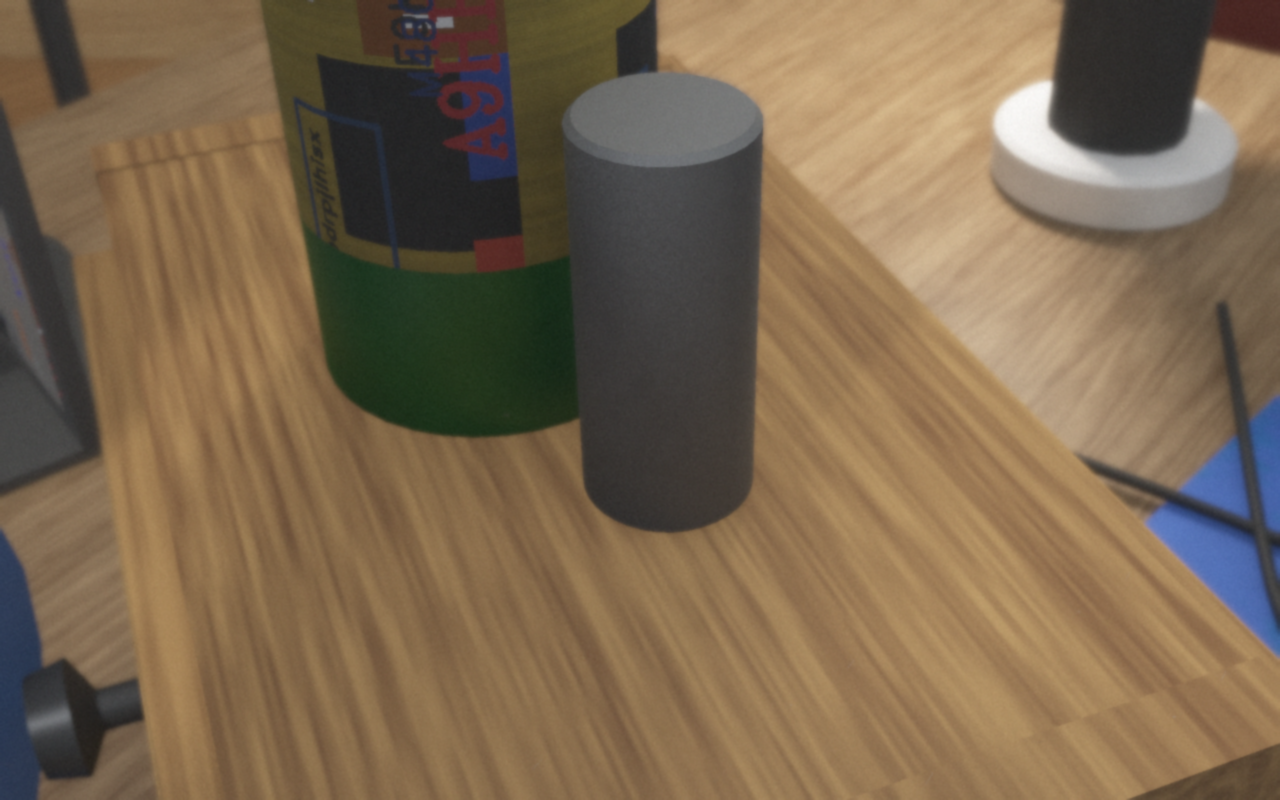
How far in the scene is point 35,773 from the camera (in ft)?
1.216

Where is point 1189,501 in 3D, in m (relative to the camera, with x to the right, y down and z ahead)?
(0.241, 0.045, 0.653)

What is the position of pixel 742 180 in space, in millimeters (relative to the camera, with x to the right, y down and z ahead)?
(17, -36, 242)

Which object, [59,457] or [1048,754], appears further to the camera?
[59,457]

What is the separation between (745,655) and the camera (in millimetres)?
257

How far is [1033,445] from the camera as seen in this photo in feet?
0.988

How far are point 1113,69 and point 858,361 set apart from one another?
571mm

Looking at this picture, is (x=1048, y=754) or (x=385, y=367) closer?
(x=1048, y=754)

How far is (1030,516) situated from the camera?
0.284 m

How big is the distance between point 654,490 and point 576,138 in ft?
0.226

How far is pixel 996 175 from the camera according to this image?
0.895 metres

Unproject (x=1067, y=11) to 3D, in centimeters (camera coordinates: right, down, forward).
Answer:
(24.1, -21.9, 83.8)

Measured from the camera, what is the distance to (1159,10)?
2.623 feet

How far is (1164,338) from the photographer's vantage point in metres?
0.768

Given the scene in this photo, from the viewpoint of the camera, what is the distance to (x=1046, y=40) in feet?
3.502

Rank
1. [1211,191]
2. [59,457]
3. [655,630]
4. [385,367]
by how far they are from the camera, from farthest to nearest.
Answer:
[1211,191] → [59,457] → [385,367] → [655,630]

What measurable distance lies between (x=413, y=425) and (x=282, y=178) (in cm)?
12.1

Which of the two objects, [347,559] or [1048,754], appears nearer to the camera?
[1048,754]

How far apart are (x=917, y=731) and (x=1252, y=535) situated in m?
0.453

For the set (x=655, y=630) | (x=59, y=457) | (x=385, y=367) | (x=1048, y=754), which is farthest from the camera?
(x=59, y=457)

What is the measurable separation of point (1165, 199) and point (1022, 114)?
0.351 feet

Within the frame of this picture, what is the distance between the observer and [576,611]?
0.874ft

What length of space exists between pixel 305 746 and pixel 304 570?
0.042 metres
